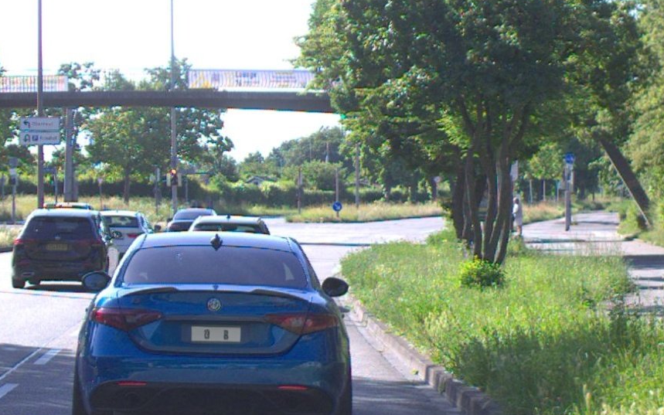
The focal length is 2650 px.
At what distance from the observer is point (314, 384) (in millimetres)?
16687

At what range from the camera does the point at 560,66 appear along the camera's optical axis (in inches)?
1516

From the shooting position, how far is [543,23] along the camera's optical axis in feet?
126

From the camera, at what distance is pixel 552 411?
18.0m

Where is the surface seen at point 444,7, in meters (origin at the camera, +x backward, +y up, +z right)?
(-39.99, 2.99, 1.69)

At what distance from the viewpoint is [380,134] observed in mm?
71939

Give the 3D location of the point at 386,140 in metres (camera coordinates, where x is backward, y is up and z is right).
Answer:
(-72.20, 1.82, 1.49)

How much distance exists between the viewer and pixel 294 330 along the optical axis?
55.0 feet

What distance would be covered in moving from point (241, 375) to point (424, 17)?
927 inches

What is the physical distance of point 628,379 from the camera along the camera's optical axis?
730 inches

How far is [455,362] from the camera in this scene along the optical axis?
82.7 ft

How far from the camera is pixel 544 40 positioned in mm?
37676

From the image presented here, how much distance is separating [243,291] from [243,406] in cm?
76

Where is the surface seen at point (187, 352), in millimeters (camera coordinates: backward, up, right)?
(-16703, -908, -912)
